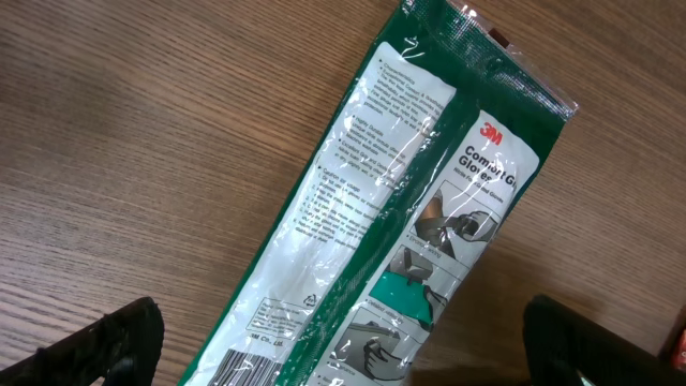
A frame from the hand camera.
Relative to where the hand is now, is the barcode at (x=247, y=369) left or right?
Left.
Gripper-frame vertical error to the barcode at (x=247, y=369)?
Down by 11.2cm.
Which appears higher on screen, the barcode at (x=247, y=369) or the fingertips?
The fingertips.
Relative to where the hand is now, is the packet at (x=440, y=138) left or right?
Right.
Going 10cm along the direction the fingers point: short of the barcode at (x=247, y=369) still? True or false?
False.
